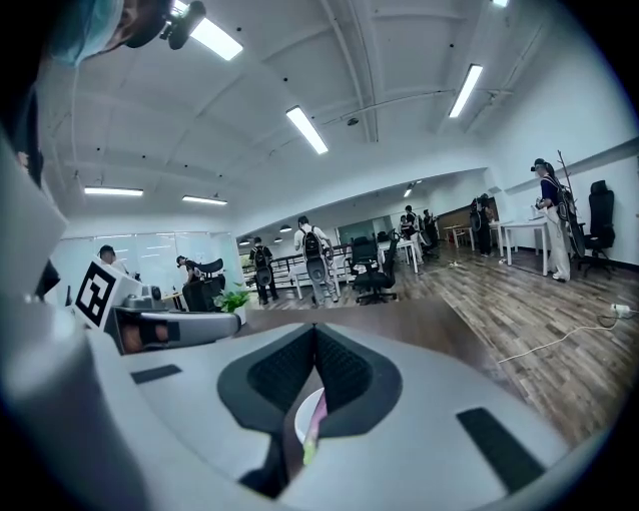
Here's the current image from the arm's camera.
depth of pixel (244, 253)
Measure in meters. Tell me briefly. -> Looks like 5.5 m.
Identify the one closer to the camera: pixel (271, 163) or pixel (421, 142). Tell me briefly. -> The closer one is pixel (421, 142).
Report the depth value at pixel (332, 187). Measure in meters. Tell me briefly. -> That's 3.7 m.
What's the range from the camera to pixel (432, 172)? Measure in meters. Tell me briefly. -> Estimated at 2.7 m.
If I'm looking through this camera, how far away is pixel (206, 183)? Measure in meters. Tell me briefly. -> Its depth is about 3.6 m.
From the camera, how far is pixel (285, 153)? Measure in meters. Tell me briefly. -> Depth: 3.3 m.
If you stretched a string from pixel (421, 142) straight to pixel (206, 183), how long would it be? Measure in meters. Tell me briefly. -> Best guess: 5.9 m.
